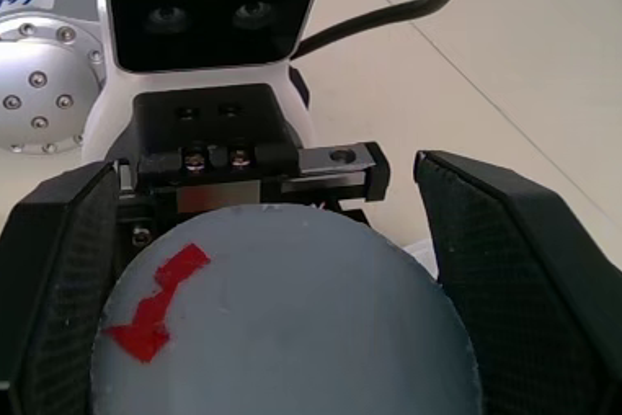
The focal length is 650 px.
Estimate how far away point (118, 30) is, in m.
0.13
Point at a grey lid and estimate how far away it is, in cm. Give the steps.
Position in the image: (312, 383)
Edge pixels: (93, 359), (474, 359)
Size in pixels = 474 - 93 = 381 px
Real size ≈ 4.7 cm
Depth = focal length × real size / size in pixels = 650 × 4.7 / 381 = 8.0 cm
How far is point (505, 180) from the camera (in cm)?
8.4
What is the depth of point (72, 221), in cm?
7.8
